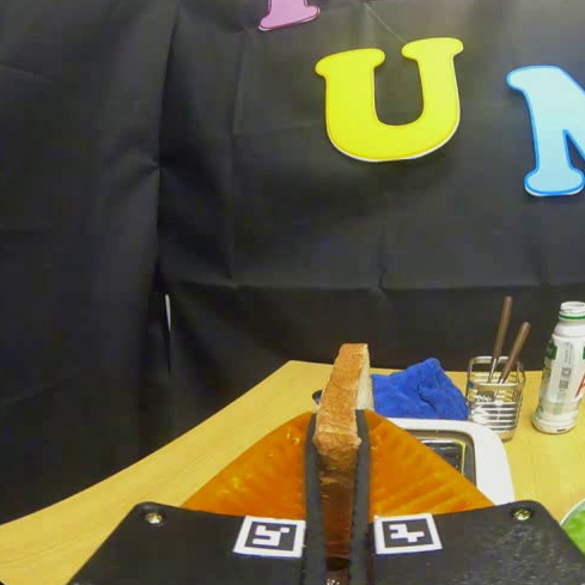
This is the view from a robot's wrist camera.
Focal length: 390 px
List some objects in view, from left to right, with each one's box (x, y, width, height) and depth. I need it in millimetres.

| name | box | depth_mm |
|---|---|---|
| colorful letter | [316, 37, 147, 125] | 768 |
| blue cloth | [371, 359, 97, 61] | 489 |
| white divided dish | [389, 418, 127, 87] | 165 |

